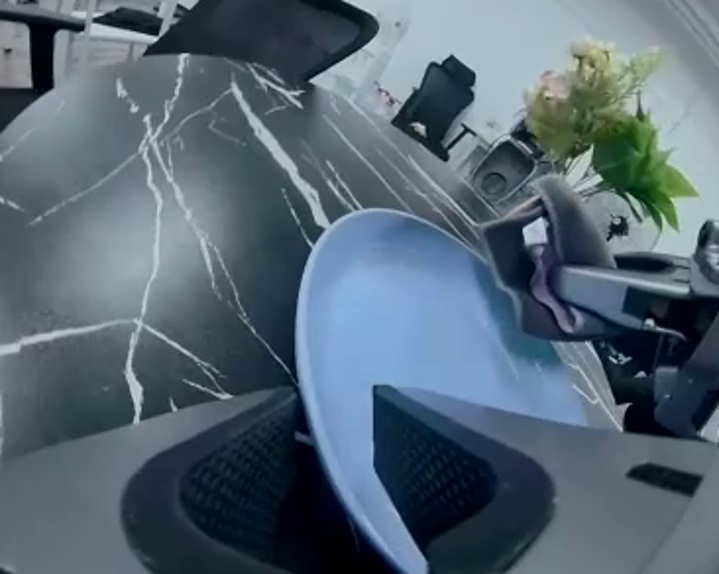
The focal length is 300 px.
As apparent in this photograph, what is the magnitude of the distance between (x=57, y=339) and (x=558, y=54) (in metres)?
3.242

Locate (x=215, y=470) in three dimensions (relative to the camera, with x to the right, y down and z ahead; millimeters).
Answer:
(-35, 48, 66)

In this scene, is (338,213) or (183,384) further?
(338,213)

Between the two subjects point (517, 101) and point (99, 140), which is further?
point (517, 101)

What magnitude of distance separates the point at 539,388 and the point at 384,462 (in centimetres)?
16.0

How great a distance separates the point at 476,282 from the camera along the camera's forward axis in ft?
0.805

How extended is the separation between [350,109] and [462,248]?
16.05 inches

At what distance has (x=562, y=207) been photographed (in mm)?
194

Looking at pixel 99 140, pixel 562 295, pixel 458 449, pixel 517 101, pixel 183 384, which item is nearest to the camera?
pixel 458 449

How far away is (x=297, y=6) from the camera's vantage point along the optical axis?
0.516 m

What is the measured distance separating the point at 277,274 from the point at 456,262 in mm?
150

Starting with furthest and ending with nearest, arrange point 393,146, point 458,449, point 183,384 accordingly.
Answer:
point 393,146
point 183,384
point 458,449

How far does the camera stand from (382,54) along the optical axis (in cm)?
221.5

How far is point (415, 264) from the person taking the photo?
224mm

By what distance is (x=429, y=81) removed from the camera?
2167 millimetres

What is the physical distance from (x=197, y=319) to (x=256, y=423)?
0.061m

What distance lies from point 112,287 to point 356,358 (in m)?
0.122

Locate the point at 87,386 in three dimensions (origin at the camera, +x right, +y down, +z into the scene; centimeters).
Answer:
(-9.5, 4.0, 8.1)

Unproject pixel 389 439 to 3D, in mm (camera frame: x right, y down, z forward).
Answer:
(12, 57, 107)

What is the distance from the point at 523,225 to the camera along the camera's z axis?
8.17 inches

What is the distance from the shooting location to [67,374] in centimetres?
7.8

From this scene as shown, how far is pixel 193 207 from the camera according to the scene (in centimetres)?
15.5

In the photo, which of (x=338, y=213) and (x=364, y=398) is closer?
(x=364, y=398)
